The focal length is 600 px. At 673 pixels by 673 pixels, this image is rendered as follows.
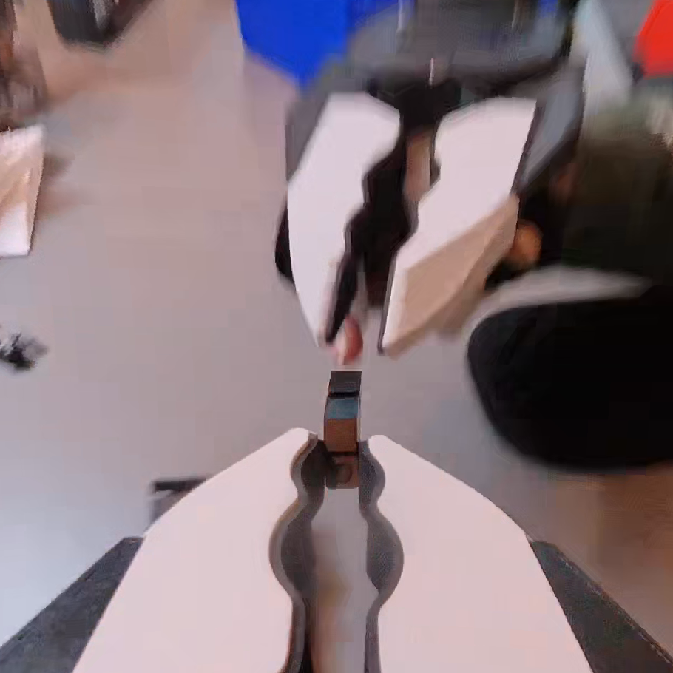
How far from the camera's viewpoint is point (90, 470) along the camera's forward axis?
0.32m

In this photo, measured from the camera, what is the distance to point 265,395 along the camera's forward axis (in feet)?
1.18

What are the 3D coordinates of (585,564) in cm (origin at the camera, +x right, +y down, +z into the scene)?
(12.4, 11.5, 27.4)

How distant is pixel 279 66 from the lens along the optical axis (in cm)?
71.7

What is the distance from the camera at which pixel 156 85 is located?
0.68 meters

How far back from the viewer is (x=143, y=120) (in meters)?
0.61

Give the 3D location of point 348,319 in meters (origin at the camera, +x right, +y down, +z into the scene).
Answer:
(0.004, -0.002, 0.183)

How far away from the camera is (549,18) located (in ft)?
0.74

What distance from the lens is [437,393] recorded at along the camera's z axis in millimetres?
360

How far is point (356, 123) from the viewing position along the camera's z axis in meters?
0.21

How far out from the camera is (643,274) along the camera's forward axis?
1.123 ft
